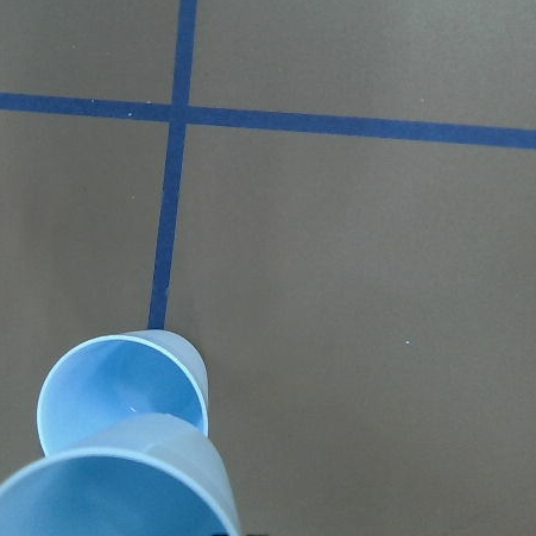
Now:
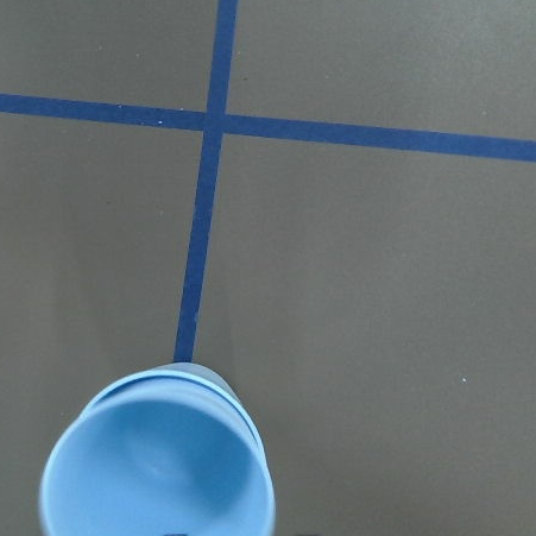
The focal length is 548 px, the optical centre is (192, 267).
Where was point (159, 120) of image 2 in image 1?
[129, 113]
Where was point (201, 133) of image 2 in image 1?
[167, 124]
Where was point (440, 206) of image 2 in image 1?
[383, 186]
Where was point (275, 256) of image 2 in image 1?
[236, 234]
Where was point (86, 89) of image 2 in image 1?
[61, 85]
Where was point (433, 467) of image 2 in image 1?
[380, 422]
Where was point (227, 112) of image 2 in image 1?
[190, 104]
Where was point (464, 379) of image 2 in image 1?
[406, 342]
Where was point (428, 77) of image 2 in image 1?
[371, 68]
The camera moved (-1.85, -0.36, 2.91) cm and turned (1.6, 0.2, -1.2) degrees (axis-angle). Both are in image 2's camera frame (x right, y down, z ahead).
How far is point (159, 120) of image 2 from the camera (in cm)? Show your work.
Match in image 1: (129, 113)
Lens distortion: small
With the camera's turn undone = (129, 113) rotated by (-1.6, -0.2, 1.2) degrees = (131, 128)
Disparity in x = 131 − 159 = -28 px
Pixels from centre = 131 − 192 = -61 px
Depth = (focal length × move right − pixels from centre × move ahead) / disparity = (548 × (-1.85) − (-61) × 2.91) / (-28) = (-1013.8 − (-177.51)) / (-28) = -836.29 / (-28) = 29.9 cm
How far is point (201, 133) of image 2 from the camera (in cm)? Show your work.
Match in image 1: (167, 124)
Lens distortion: small
With the camera's turn undone = (167, 124) rotated by (-1.6, -0.2, 1.2) degrees = (168, 140)
Disparity in x = 168 − 201 = -33 px
Pixels from centre = 168 − 192 = -24 px
Depth = (focal length × move right − pixels from centre × move ahead) / disparity = (548 × (-1.85) − (-24) × 2.91) / (-33) = (-1013.8 − (-69.84)) / (-33) = -943.96 / (-33) = 28.6 cm
